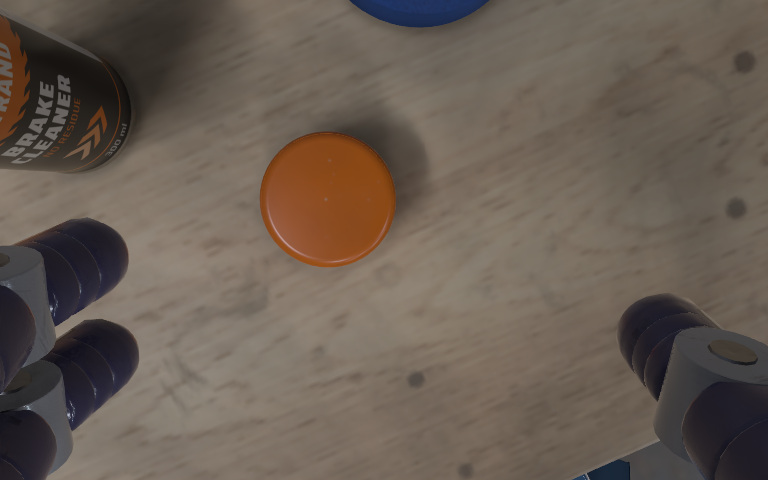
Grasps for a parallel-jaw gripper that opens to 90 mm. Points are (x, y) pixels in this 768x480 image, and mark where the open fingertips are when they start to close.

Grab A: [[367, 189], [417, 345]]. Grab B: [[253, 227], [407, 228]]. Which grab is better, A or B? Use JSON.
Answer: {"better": "B", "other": "finger_hits_object"}

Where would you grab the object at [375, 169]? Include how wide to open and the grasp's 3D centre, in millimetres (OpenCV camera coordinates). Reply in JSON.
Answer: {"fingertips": [[304, 117], [356, 277]], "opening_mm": 86, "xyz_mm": [-27, -21, 306]}

